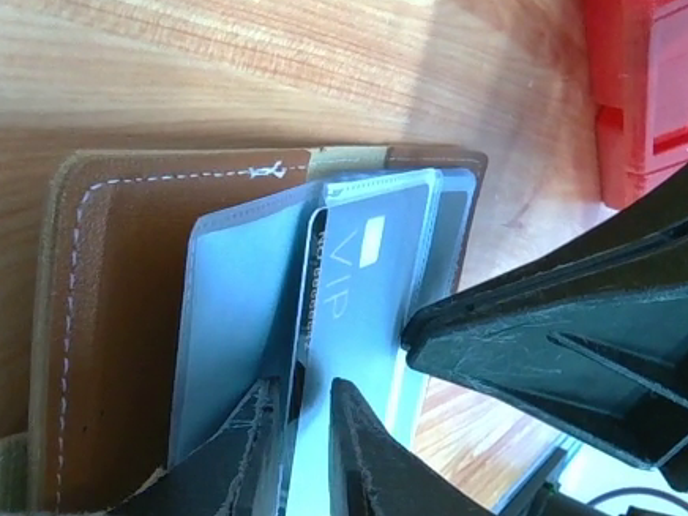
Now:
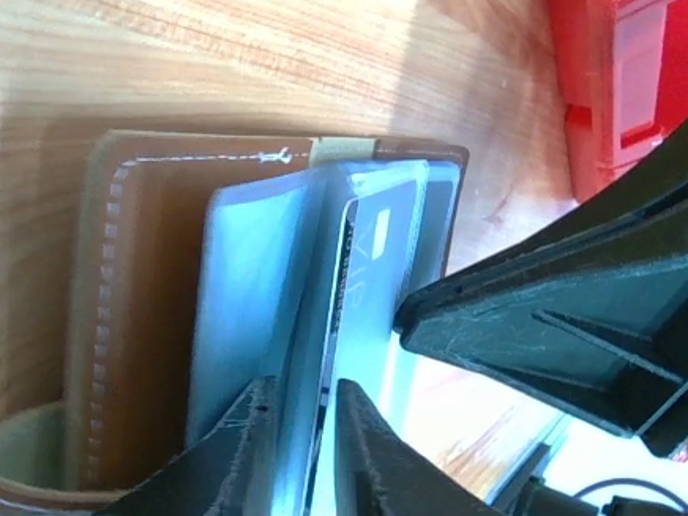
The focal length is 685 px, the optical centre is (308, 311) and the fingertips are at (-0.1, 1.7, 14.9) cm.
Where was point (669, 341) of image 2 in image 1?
out of view
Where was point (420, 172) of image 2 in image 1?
[432, 182]
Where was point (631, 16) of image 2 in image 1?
[671, 16]
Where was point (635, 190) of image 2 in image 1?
[664, 207]
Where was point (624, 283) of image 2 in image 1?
[647, 307]
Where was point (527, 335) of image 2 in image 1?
[542, 357]
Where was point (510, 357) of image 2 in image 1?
[523, 379]
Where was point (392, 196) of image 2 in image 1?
[383, 203]
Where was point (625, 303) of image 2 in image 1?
[648, 328]
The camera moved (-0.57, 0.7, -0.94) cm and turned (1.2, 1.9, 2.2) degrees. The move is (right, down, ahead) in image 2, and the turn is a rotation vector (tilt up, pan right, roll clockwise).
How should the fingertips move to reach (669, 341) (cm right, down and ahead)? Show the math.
Match in image 1: out of view, so can't triangulate
Estimated depth ≈ 19.6 cm
Right of the camera = (x − centre x) × depth / focal length = (669 − 308) × 19.6 / 685 = 10.3 cm
Down from the camera = (y − centre y) × depth / focal length = (341 − 311) × 19.6 / 685 = 0.9 cm
Offset = (right, down, depth) − fingertips = (10.3, 0.9, 19.6) − (-0.1, 1.7, 14.9) = (10.4, -0.8, 4.7) cm
Between the fingers? no
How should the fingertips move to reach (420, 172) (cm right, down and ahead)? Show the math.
Match in image 1: (432, 182)
Lens distortion: small
Corrected for the turn = (432, 182) rotated by (-1.2, -1.9, -2.2) degrees = (404, 193)
Shift in y = 193 − 172 = 21 px
Pixels from centre = 193 − 311 = -118 px
Depth = (focal length × move down − pixels from centre × move ahead) / shift = (685 × 0.7 − (-118) × (-0.94)) / 21 = (479.5 − 110.92) / 21 = 368.58 / 21 = 17.6 cm
Right of the camera = (x − centre x) × depth / focal length = (420 − 308) × 17.6 / 685 = 2.9 cm
Down from the camera = (y − centre y) × depth / focal length = (172 − 311) × 17.6 / 685 = -3.6 cm
Offset = (right, down, depth) − fingertips = (2.9, -3.6, 17.6) − (-0.1, 1.7, 14.9) = (3.0, -5.3, 2.7) cm
Between the fingers? no
